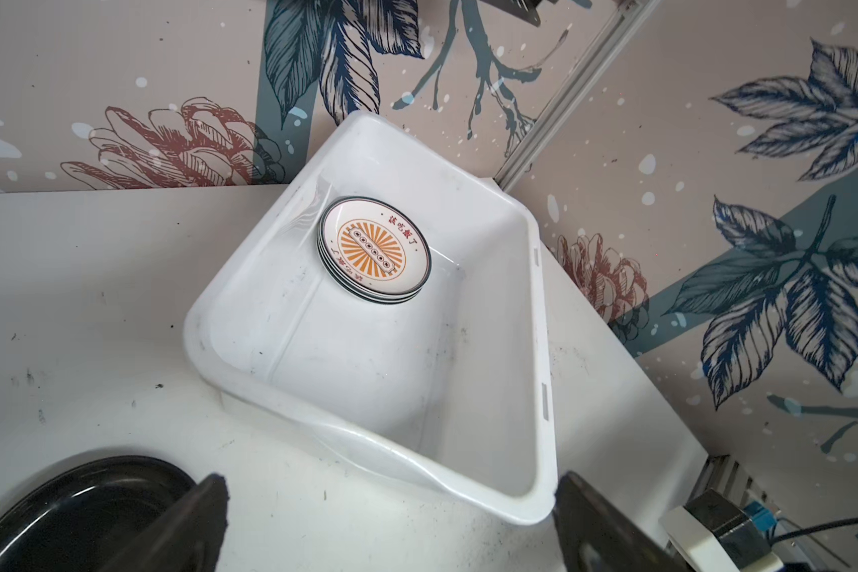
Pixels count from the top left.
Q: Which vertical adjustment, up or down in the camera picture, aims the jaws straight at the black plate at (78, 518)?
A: Down
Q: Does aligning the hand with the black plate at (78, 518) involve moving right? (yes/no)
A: No
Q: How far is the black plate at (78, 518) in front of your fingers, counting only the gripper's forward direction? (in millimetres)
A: Approximately 102 millimetres
